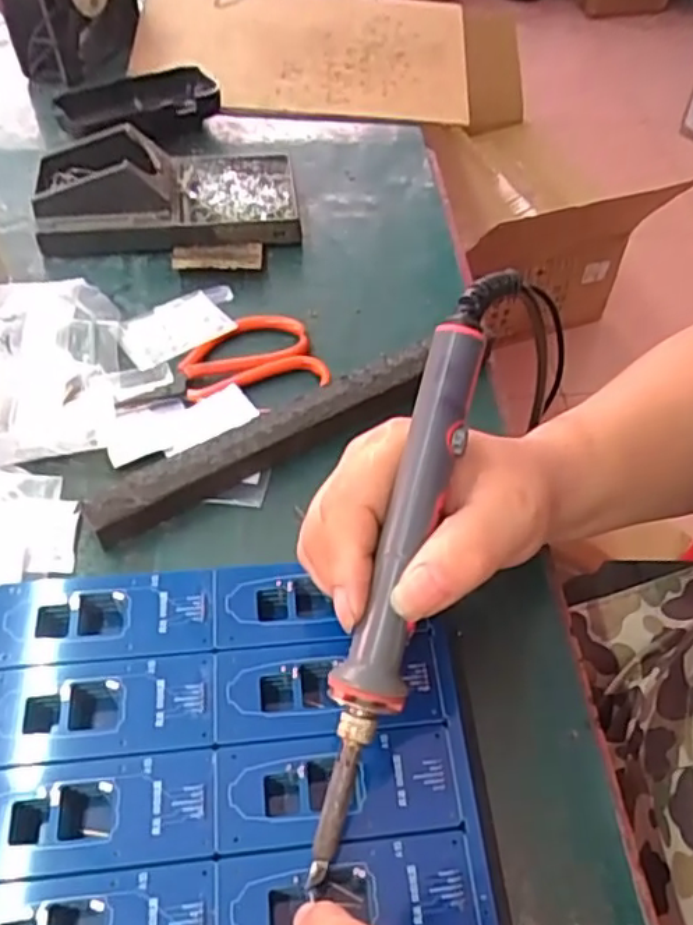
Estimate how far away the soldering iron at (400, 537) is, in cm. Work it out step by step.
Opposite edges: (490, 275), (307, 892)
Real span parallel to the image plane ≈ 22.8 cm
Span in the image = sqrt((490 - 307)^2 + (892 - 275)^2) = 644 px
Focal length ≈ 770 px
Depth = focal length * real span / span in the image = 770 * 22.8 / 644 = 27.3 cm
